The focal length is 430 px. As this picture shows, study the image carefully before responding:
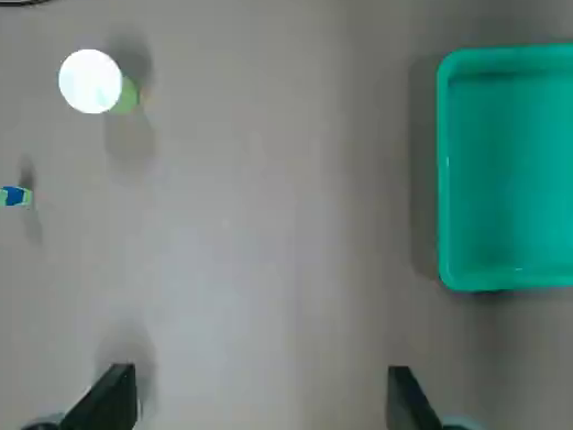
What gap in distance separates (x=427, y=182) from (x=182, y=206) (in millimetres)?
358

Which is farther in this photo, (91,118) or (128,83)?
(91,118)

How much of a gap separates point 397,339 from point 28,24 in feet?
2.294

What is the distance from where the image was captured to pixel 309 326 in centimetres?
64.0

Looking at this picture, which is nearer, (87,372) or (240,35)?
(240,35)

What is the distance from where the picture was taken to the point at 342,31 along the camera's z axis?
602 millimetres

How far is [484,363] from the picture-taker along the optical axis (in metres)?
0.644

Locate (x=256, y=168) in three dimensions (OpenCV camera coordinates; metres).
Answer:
(-0.043, -0.066, 0.619)

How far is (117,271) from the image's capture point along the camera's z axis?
632 mm

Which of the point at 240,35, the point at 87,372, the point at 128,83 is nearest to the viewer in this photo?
the point at 128,83

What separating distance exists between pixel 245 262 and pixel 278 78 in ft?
0.877

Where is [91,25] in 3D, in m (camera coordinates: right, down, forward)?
(-0.271, -0.264, 0.602)

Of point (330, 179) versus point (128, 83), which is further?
point (330, 179)

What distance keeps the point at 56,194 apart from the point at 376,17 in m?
0.522

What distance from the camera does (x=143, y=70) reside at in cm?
60.7

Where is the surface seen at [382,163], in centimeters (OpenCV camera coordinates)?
(13.8, -7.4, 61.8)

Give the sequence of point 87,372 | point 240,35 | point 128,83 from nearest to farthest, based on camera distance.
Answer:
point 128,83 → point 240,35 → point 87,372

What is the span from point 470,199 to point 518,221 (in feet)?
0.265

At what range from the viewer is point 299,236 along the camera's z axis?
24.71 inches

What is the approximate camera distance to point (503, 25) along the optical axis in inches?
23.67

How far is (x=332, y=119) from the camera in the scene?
0.613 m

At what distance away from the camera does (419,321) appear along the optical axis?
2.096 ft

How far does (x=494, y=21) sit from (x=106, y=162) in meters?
0.583
